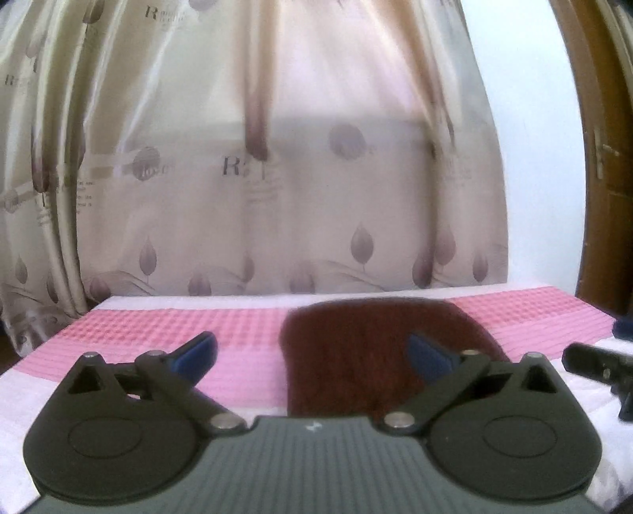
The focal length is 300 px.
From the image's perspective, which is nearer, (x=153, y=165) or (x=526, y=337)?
(x=526, y=337)

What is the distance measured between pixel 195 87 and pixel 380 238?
21.66 inches

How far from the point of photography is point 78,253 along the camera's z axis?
0.558m

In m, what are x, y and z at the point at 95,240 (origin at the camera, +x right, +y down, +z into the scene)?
(-0.531, -0.059, 0.575)

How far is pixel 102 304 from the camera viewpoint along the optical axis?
23.21 inches

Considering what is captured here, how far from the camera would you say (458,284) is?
2.184ft

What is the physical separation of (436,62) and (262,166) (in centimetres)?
46.0

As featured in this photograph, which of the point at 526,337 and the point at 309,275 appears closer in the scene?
the point at 526,337

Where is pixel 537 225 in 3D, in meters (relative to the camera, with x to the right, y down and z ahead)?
(0.612, -0.108, 0.648)

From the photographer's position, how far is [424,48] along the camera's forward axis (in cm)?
49.1

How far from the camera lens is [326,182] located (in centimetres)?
61.5

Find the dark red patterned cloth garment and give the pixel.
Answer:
[380, 356]

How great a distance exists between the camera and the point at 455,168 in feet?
1.895

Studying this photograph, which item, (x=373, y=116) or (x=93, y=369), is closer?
(x=93, y=369)

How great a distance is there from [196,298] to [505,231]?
0.779 m

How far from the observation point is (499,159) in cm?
59.8

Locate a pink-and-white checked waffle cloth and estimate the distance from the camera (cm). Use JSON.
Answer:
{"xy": [166, 328], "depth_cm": 49.7}

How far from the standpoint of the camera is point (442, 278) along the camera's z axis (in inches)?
25.79

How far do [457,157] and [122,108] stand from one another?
2.557 feet
